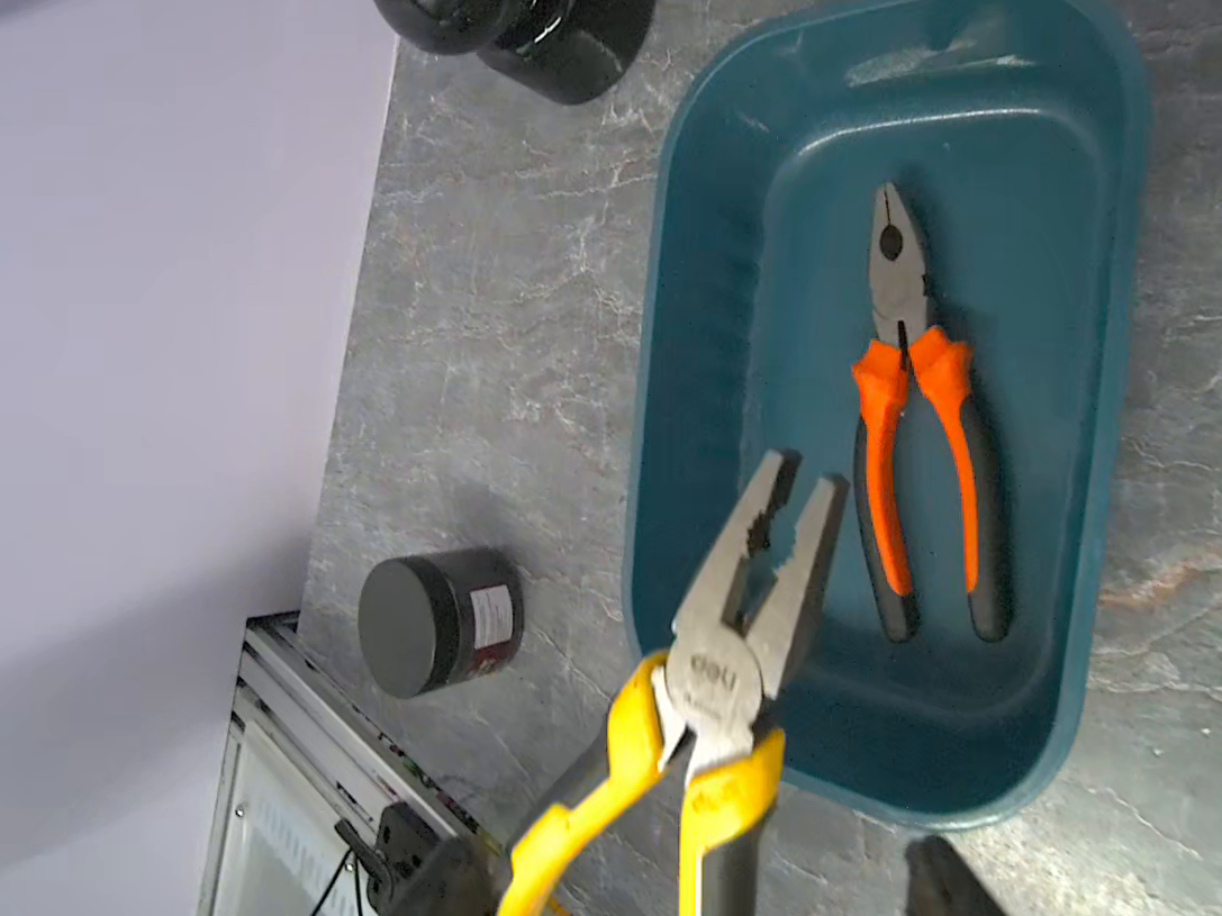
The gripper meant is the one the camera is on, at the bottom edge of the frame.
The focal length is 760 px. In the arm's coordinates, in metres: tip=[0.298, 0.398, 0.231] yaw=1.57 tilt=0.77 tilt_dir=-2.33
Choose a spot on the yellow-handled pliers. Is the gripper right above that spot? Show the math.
Yellow-handled pliers: pixel (715, 683)
Where the gripper would land: (1033, 628)
Gap right in the image ~ -0.029 m
Gap up in the image ~ 0.010 m (as if seen from straight overhead; perspective puts the point's pixel below the landing spot)
Image right, in the arm's axes = (cos(yaw), sin(yaw)) = (cos(1.57), sin(1.57)) = (0.001, 1.000)
Image up, in the arm's axes = (-sin(yaw), cos(yaw)) = (-1.000, 0.001)
Move = gap right * image right + gap up * image up = -0.029 * (0.001, 1.000) + 0.010 * (-1.000, 0.001) = (-0.010, -0.029) m
Target = tip + move = (0.298, 0.398) + (-0.010, -0.029) = (0.288, 0.369) m
Distance to move = sqrt((-0.010)**2 + (-0.029)**2) = 0.031 m
Lined up (within 0.02 m)? 0.031 >= 0.02, so no
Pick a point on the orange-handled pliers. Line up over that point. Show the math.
Orange-handled pliers: pixel (886, 391)
Where the gripper would land: (1033, 628)
Gap right in the image ~ -0.048 m
Gap up in the image ~ 0.081 m
Image right, in the arm's axes = (cos(yaw), sin(yaw)) = (cos(1.57), sin(1.57)) = (0.001, 1.000)
Image up, in the arm's axes = (-sin(yaw), cos(yaw)) = (-1.000, 0.001)
Move = gap right * image right + gap up * image up = -0.048 * (0.001, 1.000) + 0.081 * (-1.000, 0.001) = (-0.081, -0.048) m
Target = tip + move = (0.298, 0.398) + (-0.081, -0.048) = (0.217, 0.350) m
Distance to move = sqrt((-0.081)**2 + (-0.048)**2) = 0.094 m
Lined up before moving (within 0.02 m)? 0.094 >= 0.02, so no
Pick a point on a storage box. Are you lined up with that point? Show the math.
Storage box: pixel (1049, 184)
Where the gripper would land: (1033, 628)
Gap right in the image ~ 0.007 m
Gap up in the image ~ 0.148 m
Image right, in the arm's axes = (cos(yaw), sin(yaw)) = (cos(1.57), sin(1.57)) = (0.001, 1.000)
Image up, in the arm's axes = (-sin(yaw), cos(yaw)) = (-1.000, 0.001)
Move = gap right * image right + gap up * image up = 0.007 * (0.001, 1.000) + 0.148 * (-1.000, 0.001) = (-0.148, 0.007) m
Target = tip + move = (0.298, 0.398) + (-0.148, 0.007) = (0.150, 0.405) m
Distance to move = sqrt((-0.148)**2 + 0.007**2) = 0.148 m
Lined up (within 0.02 m)? 0.148 >= 0.02, so no
